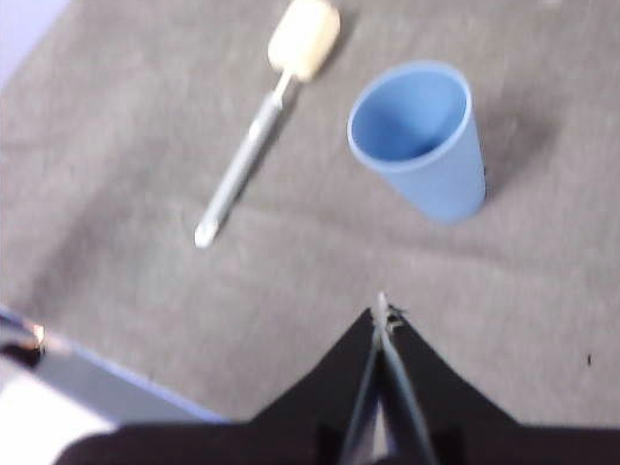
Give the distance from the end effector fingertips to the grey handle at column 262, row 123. 43.2 cm
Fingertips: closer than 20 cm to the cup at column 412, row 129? No
